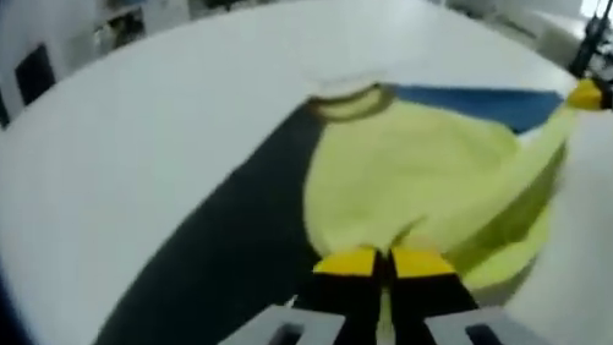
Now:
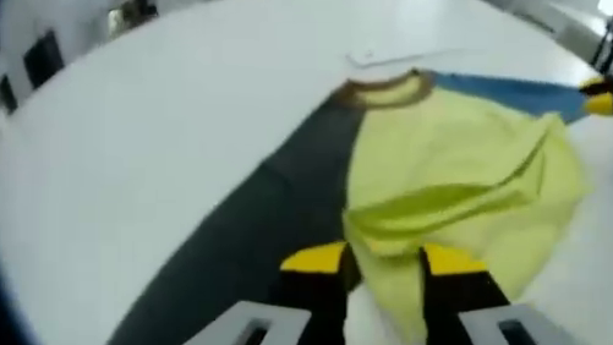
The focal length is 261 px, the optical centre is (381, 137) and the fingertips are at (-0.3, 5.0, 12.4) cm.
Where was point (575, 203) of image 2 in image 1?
[550, 206]
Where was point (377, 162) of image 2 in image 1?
[334, 171]
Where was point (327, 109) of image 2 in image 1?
[292, 122]
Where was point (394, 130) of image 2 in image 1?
[354, 141]
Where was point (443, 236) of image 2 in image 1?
[410, 239]
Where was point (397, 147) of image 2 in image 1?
[352, 157]
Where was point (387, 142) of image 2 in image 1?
[344, 152]
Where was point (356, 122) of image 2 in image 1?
[316, 136]
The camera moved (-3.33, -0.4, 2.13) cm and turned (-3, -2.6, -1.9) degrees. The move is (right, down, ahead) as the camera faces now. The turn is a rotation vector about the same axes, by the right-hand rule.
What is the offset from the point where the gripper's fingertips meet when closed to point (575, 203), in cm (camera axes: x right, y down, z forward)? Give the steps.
In image 1: (550, 206)
Lens distortion: too large to triangulate
Depth ≈ 24.0 cm
Right of the camera ≈ 23.1 cm
Down from the camera ≈ 7.9 cm
From the fingertips = (right, down, depth) − fingertips = (23.1, 7.9, 24.0) − (-0.3, 5.0, 12.4) = (23.4, 2.9, 11.6) cm
Between the fingers? no
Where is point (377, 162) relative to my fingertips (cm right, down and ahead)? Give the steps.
In image 1: (334, 171)
Lens distortion: small
With the camera's turn undone = (334, 171) rotated by (3, 2.6, 1.9) degrees = (345, 156)
Shift in x = 345 − 377 = -32 px
Pixels from centre = 345 − 381 = -36 px
Depth = (focal length × move right − pixels from centre × move ahead) / shift = (261 × (-3.33) − (-36) × 2.13) / (-32) = (-869.13 − (-76.68)) / (-32) = -792.45 / (-32) = 24.8 cm
Right of the camera = (x − centre x) × depth / focal length = (377 − 381) × 24.8 / 261 = -0.4 cm
Down from the camera = (y − centre y) × depth / focal length = (162 − 137) × 24.8 / 261 = 2.4 cm
From the fingertips = (right, down, depth) − fingertips = (-0.4, 2.4, 24.8) − (-0.3, 5.0, 12.4) = (-0.1, -2.6, 12.4) cm
Between the fingers? no
